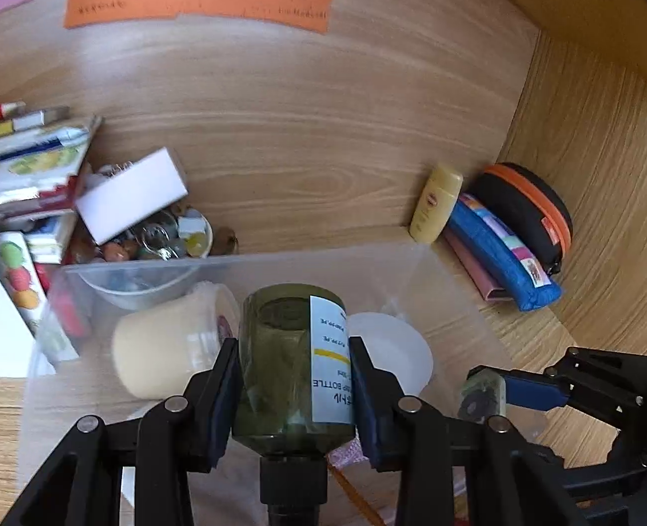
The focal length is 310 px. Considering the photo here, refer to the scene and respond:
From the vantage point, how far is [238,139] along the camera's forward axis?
24.2cm

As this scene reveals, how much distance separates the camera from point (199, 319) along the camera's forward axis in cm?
13.7

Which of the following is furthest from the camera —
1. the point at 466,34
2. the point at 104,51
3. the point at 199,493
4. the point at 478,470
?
the point at 466,34

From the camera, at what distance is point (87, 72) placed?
0.464 feet

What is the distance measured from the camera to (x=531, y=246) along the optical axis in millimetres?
312

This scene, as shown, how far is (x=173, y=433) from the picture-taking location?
2.41 inches

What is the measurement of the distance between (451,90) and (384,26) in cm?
12.2

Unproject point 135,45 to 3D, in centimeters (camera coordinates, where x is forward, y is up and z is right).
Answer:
(14.9, 16.1, -13.1)

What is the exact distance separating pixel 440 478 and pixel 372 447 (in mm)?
22

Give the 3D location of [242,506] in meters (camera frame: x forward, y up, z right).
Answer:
(0.092, -0.098, -0.030)

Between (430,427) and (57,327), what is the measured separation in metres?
0.179

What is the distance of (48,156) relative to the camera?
4.24 inches

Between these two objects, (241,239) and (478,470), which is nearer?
(478,470)

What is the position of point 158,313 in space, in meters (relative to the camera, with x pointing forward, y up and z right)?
(0.144, -0.027, -0.087)

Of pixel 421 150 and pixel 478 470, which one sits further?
pixel 421 150

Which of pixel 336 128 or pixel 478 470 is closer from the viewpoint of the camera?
pixel 478 470

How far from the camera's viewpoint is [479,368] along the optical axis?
0.138 metres

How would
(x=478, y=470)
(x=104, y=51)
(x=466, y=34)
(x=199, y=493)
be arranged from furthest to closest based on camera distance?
(x=466, y=34), (x=104, y=51), (x=199, y=493), (x=478, y=470)

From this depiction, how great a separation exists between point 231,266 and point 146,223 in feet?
0.244

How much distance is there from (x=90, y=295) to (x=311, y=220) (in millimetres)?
235

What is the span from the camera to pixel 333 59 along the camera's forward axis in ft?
0.745

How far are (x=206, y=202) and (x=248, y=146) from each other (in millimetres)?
65

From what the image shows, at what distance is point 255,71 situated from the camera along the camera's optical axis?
0.684 feet
